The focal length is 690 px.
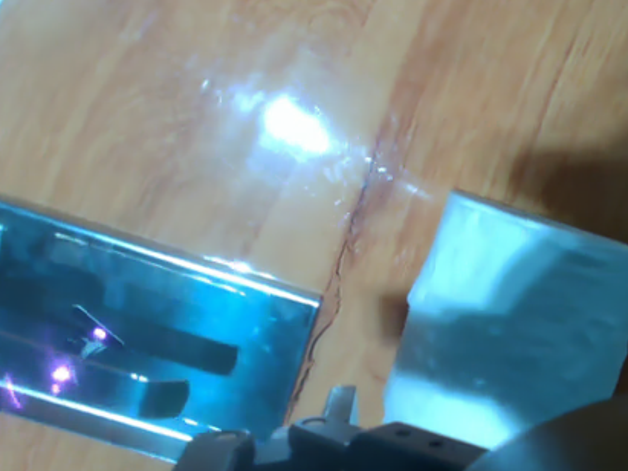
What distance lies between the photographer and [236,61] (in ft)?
1.182

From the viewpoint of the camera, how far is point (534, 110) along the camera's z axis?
0.347m

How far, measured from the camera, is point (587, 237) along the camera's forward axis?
266mm

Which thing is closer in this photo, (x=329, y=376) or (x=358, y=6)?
(x=358, y=6)

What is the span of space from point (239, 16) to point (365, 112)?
3.13 inches

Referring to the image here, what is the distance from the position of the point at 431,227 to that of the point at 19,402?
238 mm

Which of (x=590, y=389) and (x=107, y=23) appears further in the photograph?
(x=107, y=23)

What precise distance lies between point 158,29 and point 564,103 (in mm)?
210

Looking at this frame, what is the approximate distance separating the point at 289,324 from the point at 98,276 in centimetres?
10.1

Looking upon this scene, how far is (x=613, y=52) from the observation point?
0.340 m

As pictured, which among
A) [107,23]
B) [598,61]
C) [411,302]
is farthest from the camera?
[107,23]

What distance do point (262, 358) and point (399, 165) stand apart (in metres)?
0.124

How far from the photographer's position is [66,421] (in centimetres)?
38.6

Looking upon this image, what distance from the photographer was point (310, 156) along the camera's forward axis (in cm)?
36.1

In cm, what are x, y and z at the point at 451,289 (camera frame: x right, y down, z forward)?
(5.7, 2.3, 28.4)

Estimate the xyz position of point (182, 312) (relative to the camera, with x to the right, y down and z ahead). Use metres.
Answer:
(-0.068, 0.040, 0.370)

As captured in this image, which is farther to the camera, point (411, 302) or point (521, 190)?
point (521, 190)

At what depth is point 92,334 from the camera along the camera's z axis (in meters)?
0.376

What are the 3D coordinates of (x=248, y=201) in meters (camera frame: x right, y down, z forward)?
(-0.034, -0.018, 0.367)

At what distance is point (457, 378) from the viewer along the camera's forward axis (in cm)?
27.9

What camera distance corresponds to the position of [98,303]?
0.373 meters

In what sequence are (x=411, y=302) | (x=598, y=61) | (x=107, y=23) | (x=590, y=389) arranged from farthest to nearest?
1. (x=107, y=23)
2. (x=598, y=61)
3. (x=411, y=302)
4. (x=590, y=389)
